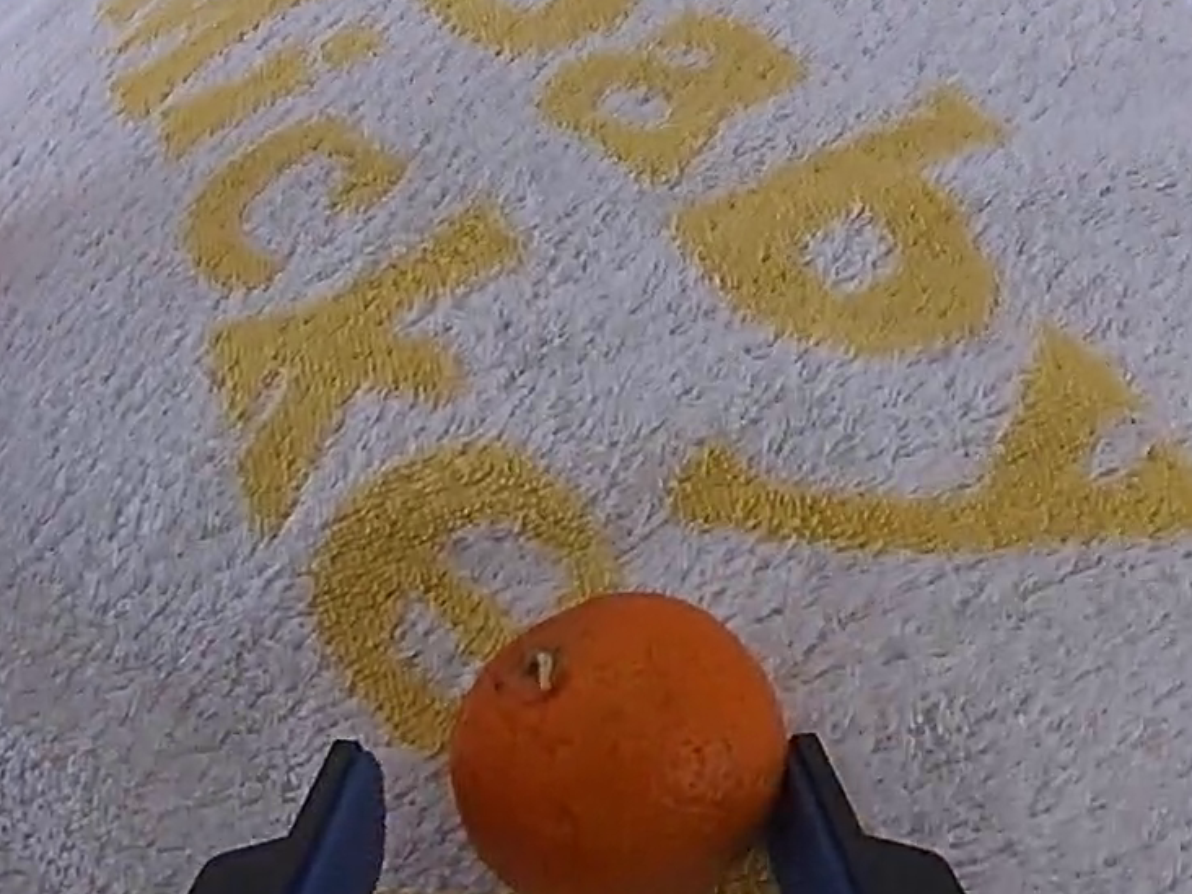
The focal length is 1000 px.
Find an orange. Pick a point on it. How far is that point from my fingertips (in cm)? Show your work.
Where the fingertips would meet: pixel (584, 779), depth: about 12.9 cm
Orange: pixel (616, 751), depth: about 10.1 cm
Forward = object depth - fingertip depth = 10.1 - 12.9 = -2.8 cm
Right of the fingertips: about 0.3 cm
Down from the fingertips: about -1.1 cm
Total distance = sqrt(forward^2 + right^2 + down^2) = sqrt((-2.8)^2 + 0.3^2 + (-1.1)^2) = 3.0 cm
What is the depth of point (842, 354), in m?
0.149
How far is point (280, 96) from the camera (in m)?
0.207
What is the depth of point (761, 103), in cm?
17.5
